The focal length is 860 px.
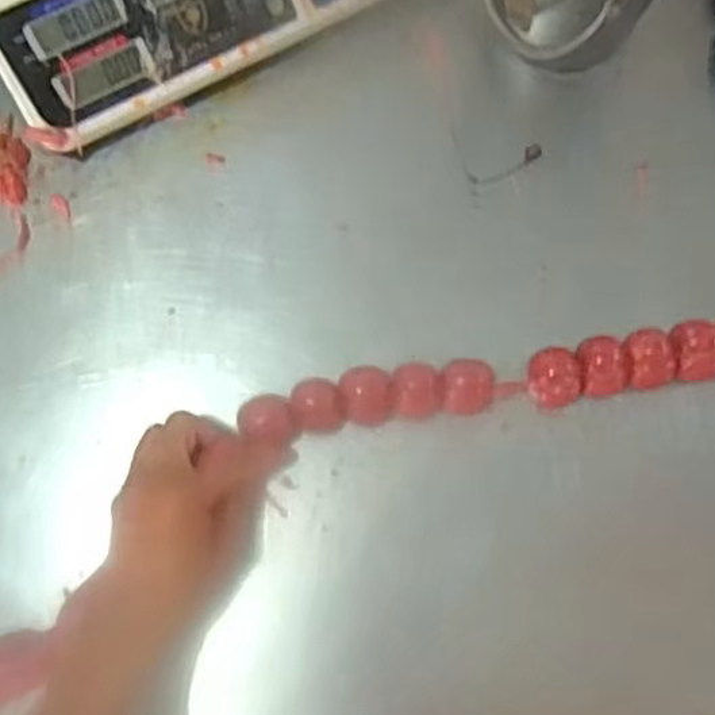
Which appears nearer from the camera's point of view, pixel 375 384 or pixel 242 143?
pixel 375 384

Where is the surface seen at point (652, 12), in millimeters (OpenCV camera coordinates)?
(210, -243, 619)

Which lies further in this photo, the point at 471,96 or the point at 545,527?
the point at 471,96

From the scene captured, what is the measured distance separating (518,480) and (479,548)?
5.2 centimetres

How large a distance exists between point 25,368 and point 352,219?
0.243m

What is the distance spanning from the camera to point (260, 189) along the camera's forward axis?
24.14 inches

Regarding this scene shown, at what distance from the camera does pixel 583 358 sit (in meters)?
0.554

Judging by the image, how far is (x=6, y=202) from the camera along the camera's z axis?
60.4cm

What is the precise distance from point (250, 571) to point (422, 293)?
0.218 meters

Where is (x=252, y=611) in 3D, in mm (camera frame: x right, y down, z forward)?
(-67, 163, 545)

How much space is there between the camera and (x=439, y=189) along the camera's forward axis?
0.602m

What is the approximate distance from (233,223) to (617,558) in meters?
0.349

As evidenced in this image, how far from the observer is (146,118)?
0.603m

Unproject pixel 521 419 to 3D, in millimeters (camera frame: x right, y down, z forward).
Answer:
(109, 42, 568)

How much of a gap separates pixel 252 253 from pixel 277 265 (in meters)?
0.019

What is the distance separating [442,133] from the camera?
0.613 m

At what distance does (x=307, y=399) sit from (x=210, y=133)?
0.686ft

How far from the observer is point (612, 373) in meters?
0.557

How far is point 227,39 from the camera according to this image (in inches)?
23.31

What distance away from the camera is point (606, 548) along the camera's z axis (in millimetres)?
571
